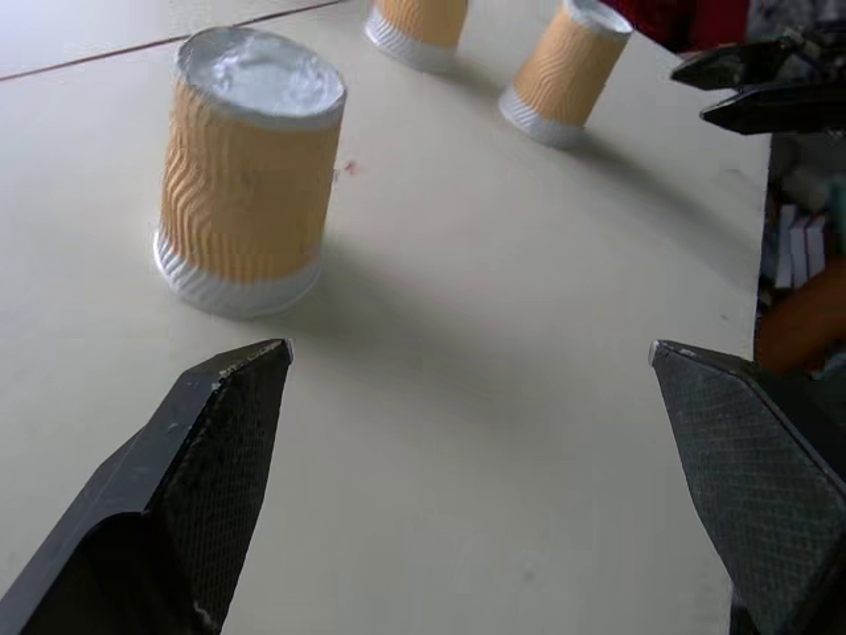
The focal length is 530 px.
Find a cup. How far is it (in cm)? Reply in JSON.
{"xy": [257, 115], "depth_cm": 16.7}
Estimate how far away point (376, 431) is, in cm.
20.3
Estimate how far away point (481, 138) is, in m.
0.368
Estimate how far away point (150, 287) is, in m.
0.209
